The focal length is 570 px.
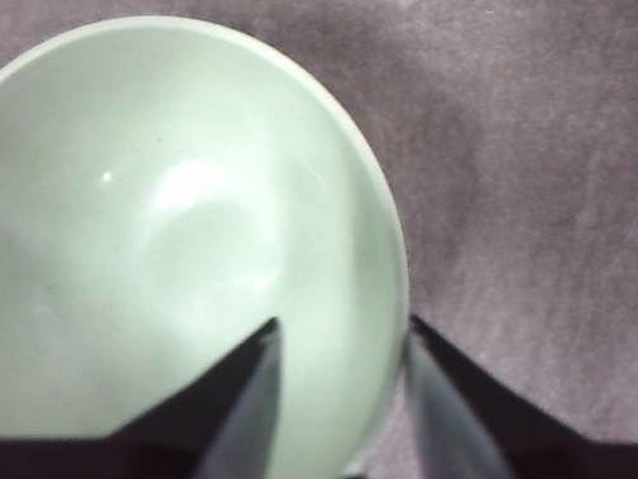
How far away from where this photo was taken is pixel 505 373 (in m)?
0.17

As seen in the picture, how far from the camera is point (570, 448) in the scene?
60 mm

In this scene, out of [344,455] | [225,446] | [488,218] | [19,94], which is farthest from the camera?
[488,218]

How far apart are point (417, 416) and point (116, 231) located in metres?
0.12

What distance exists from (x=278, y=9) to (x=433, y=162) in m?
0.07

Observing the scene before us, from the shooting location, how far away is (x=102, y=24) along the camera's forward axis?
5.65 inches

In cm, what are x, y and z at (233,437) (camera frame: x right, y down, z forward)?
(-1.3, 3.1, 9.2)

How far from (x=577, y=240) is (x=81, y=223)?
15.2cm

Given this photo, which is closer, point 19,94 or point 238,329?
point 19,94

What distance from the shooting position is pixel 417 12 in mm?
183

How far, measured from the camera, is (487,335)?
0.568 feet

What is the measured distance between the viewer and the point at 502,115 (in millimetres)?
175

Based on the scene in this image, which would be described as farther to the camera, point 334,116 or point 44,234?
point 44,234

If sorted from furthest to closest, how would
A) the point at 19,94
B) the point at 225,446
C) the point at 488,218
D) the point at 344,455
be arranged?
the point at 488,218, the point at 19,94, the point at 344,455, the point at 225,446

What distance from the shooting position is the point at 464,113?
0.583 ft

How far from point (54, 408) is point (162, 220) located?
6.3 cm

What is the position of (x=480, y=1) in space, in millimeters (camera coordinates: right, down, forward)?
(52, -76, 178)

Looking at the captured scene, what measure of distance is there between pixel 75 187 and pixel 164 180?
0.03 m

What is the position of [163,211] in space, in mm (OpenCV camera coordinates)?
(-50, -9, 187)

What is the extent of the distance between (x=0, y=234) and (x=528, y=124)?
15.9 centimetres

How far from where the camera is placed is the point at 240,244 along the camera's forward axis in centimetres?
18.4

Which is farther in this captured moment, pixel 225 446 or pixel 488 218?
pixel 488 218

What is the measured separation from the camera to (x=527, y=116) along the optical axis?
17.3 centimetres
